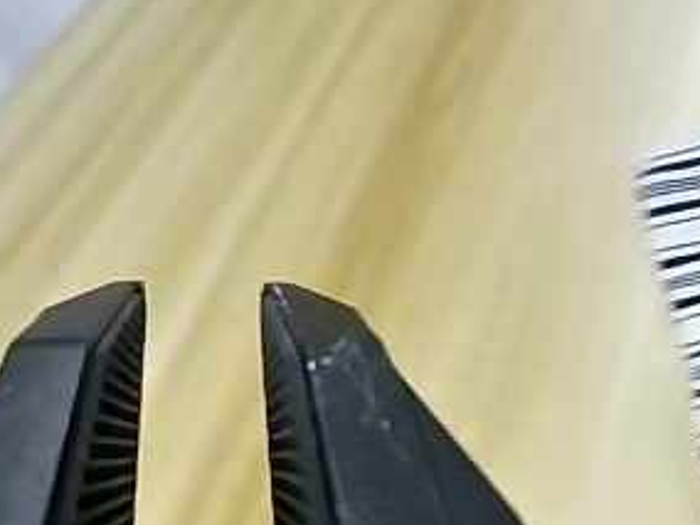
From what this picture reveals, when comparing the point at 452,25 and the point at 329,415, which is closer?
the point at 329,415

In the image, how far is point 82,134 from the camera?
0.660 metres

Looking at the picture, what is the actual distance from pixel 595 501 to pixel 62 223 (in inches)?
17.10

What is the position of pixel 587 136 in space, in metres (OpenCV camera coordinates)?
(0.095, -0.051, 0.327)

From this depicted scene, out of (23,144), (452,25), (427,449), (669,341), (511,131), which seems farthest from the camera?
(23,144)

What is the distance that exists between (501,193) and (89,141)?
42.7 centimetres

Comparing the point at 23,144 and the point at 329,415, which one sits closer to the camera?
the point at 329,415

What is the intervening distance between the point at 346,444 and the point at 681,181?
252mm

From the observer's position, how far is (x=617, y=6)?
1.263 ft

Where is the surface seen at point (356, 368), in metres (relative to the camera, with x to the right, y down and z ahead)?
(0.000, 0.010, 0.073)

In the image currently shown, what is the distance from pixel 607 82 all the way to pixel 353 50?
193 mm

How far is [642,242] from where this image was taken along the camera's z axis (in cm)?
27.5

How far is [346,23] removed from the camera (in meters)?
0.530

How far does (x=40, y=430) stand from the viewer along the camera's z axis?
61 millimetres

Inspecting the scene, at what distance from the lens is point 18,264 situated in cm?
51.9

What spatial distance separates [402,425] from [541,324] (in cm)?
21.0

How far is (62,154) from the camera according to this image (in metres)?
0.650

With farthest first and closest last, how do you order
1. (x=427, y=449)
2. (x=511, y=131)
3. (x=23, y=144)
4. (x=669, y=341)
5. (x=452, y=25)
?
1. (x=23, y=144)
2. (x=452, y=25)
3. (x=511, y=131)
4. (x=669, y=341)
5. (x=427, y=449)

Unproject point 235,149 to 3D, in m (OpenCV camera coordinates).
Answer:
(-0.075, -0.074, 0.480)

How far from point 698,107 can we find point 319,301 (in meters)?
0.268

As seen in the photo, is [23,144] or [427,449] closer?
[427,449]

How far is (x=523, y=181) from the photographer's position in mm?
326

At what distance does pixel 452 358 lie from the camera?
0.276 m
